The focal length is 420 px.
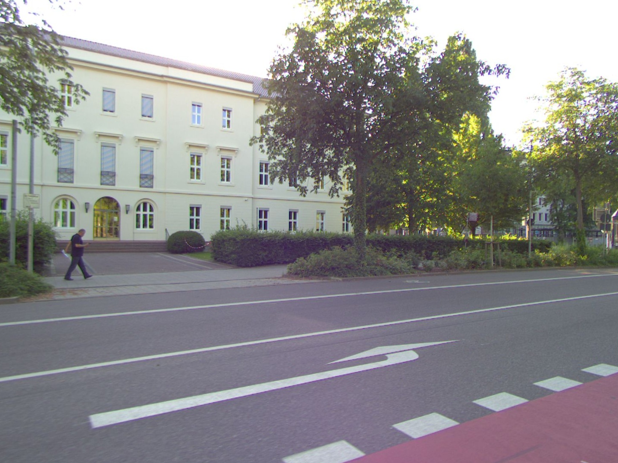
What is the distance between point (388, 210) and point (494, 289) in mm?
20533

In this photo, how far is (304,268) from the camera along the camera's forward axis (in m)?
16.1

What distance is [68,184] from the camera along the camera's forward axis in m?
28.7

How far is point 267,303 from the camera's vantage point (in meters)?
9.04

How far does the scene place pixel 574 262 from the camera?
25029 millimetres

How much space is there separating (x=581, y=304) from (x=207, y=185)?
2905 cm

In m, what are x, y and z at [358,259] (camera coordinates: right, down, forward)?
(1.89, 1.03, 16.50)

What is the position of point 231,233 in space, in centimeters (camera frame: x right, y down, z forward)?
(-371, 11, 1999)

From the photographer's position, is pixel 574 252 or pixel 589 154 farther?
pixel 574 252

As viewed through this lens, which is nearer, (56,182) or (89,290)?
(89,290)

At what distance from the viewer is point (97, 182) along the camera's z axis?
29.7m

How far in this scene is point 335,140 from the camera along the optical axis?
53.0 feet

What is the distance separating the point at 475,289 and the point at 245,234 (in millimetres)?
11289

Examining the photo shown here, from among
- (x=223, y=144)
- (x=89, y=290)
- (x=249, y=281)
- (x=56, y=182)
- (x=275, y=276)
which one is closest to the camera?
(x=89, y=290)

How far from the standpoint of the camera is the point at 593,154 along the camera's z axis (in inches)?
947

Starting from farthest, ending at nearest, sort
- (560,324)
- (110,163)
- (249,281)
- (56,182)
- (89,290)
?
(110,163) → (56,182) → (249,281) → (89,290) → (560,324)

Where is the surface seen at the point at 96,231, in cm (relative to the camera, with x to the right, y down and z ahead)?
(-1558, 2, 2986)

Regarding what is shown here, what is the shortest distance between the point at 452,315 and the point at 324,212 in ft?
109

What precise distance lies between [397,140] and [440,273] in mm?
5500

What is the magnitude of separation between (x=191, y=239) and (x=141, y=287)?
1655 centimetres

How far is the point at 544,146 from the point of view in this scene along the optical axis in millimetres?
25474

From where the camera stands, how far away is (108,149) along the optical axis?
99.0ft

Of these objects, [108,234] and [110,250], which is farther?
[108,234]
